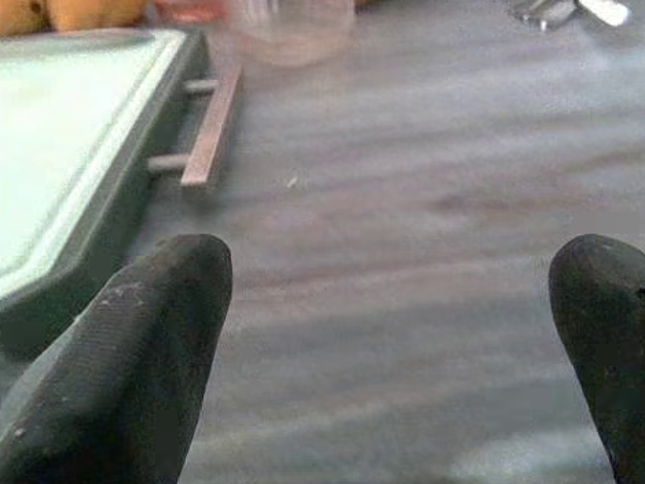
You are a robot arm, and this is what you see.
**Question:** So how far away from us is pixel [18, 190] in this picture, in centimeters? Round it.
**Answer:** Roughly 22 centimeters from the viewpoint.

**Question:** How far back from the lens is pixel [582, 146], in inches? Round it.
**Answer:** Around 10 inches.

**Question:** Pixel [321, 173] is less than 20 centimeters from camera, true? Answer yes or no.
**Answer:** No.

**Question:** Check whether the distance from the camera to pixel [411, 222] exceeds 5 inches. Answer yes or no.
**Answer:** Yes.

